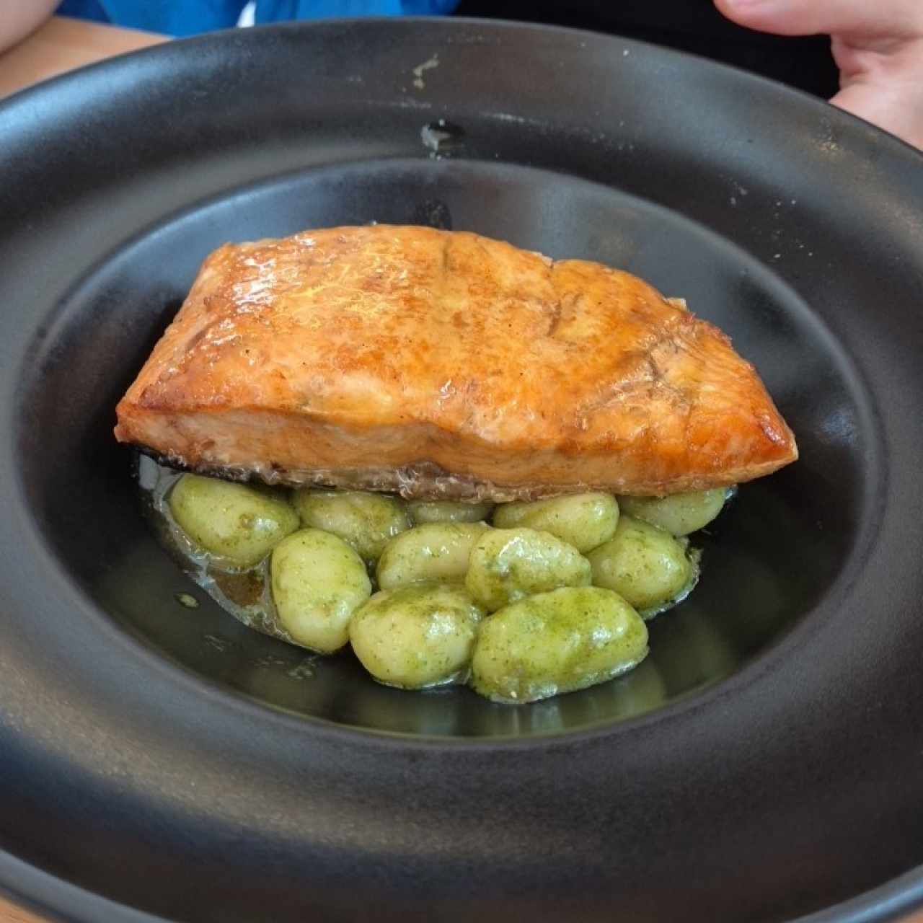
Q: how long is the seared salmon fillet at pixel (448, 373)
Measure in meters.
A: Approx. 0.132 m
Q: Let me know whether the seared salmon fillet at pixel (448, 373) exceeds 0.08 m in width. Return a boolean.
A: False
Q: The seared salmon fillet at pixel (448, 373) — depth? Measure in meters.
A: Approx. 0.326 m
